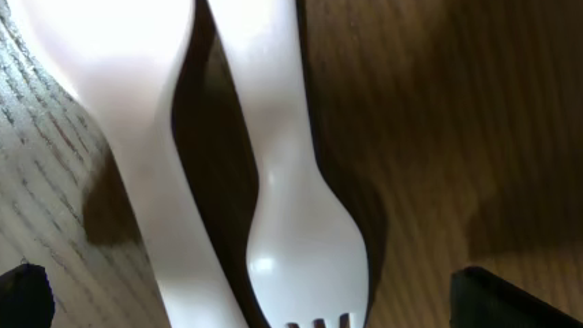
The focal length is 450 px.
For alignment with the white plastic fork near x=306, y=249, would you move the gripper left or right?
right

